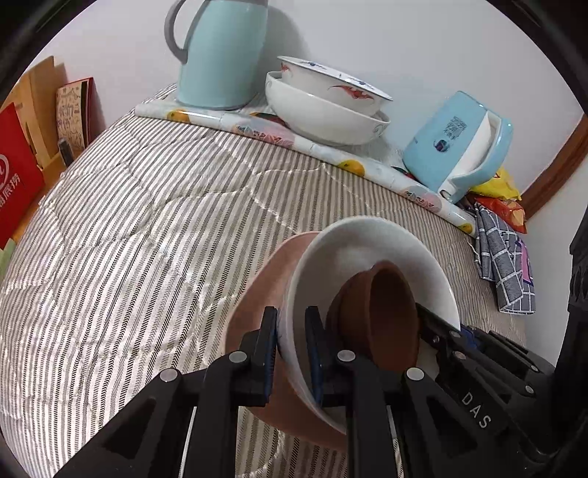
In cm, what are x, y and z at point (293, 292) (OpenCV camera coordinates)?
(0.1, 1.6, 9.5)

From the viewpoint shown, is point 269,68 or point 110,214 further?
point 269,68

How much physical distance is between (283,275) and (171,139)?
23.3 centimetres

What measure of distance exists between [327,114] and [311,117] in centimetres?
2.1

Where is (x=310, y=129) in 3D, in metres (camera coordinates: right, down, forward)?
(0.025, -0.157, 0.250)

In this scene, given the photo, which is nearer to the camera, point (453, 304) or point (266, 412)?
point (266, 412)

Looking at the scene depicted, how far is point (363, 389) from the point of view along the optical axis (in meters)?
0.060

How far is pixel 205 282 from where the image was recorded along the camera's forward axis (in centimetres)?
16.5

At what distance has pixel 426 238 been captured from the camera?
27.7cm

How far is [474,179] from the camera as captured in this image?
240 mm

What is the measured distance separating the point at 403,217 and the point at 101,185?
0.375 meters

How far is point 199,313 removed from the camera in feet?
0.499

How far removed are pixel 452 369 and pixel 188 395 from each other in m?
0.120

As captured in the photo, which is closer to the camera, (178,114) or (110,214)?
(110,214)

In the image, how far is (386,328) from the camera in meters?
0.126

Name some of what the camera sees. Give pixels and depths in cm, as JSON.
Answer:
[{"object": "pink plate", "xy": [264, 279], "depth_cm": 13.3}]

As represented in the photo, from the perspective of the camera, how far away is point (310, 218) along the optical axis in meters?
0.226

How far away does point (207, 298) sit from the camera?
15.9 centimetres
